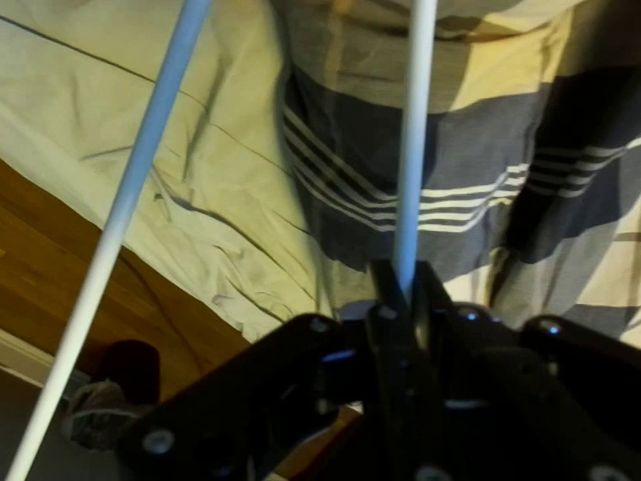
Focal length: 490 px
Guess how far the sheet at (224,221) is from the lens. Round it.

Somewhere near 0.47 metres.

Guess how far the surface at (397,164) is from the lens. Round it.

Somewhere near 0.31 metres.

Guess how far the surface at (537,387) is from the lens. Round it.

Somewhere near 0.09 metres.

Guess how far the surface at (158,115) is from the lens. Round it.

Somewhere near 0.16 metres.

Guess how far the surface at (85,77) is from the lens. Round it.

Somewhere near 0.37 metres.

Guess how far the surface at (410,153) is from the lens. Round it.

Somewhere near 0.16 metres.

